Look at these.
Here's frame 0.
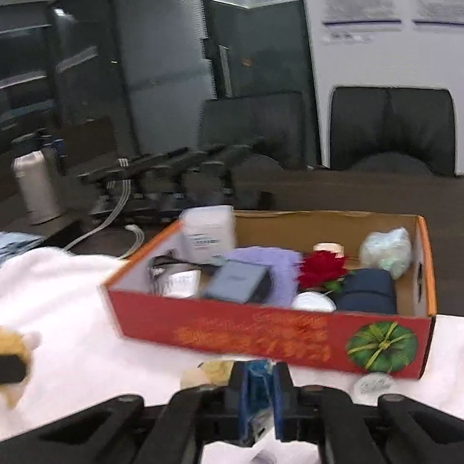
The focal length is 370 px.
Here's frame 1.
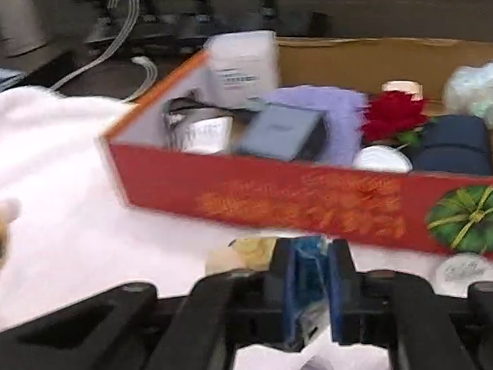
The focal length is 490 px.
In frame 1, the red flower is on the right.
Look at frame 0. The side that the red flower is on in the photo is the right.
